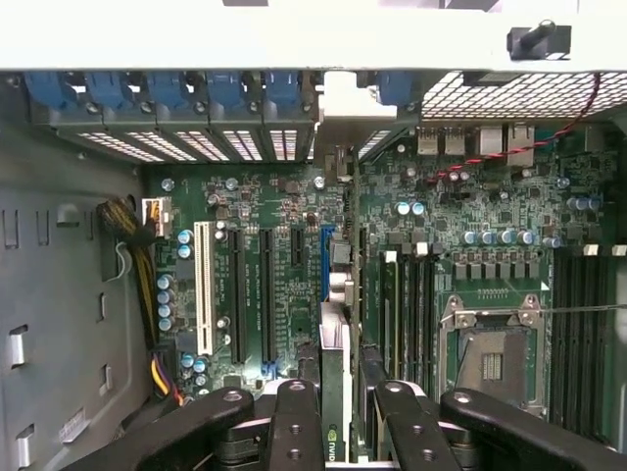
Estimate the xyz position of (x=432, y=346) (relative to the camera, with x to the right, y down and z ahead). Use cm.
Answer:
(8.3, 7.4, 26.6)

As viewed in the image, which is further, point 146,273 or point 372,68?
point 146,273

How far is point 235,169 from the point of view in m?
0.255

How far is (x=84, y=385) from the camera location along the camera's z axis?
183mm

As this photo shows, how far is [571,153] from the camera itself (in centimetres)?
25.9

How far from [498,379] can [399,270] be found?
0.109 meters

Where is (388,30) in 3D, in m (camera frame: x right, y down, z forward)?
(0.022, -0.059, 0.109)

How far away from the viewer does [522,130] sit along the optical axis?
0.766 feet

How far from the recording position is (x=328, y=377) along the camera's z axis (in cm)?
13.6

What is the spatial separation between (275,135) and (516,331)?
0.709ft

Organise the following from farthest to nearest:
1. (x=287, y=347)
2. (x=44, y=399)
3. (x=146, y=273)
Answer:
1. (x=287, y=347)
2. (x=146, y=273)
3. (x=44, y=399)

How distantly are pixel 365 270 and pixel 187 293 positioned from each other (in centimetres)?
12.0

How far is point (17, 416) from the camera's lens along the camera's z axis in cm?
13.8

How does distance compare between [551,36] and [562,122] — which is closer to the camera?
[551,36]

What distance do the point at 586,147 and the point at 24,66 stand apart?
11.34 inches

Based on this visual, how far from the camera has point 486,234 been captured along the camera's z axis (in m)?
0.258

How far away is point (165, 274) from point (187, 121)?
0.137 meters

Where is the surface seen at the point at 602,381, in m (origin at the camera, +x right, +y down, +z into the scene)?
(0.207, 0.101, 0.273)

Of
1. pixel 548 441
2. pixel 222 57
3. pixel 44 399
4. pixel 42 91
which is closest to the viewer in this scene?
pixel 548 441

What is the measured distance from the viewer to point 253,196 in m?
0.256

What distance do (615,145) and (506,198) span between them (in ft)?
0.285

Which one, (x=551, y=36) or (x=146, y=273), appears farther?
(x=146, y=273)

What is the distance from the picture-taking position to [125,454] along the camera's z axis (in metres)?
0.077
